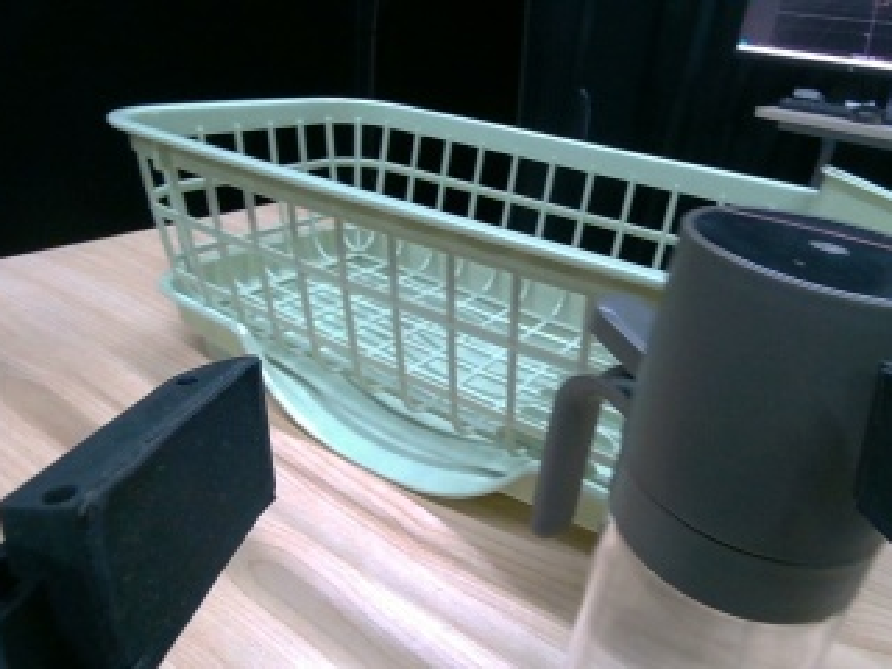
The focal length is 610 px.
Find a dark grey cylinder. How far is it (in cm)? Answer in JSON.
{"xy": [804, 299], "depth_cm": 9.7}
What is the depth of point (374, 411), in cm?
36.0
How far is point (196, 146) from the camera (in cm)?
28.7
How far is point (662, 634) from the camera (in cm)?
13.1
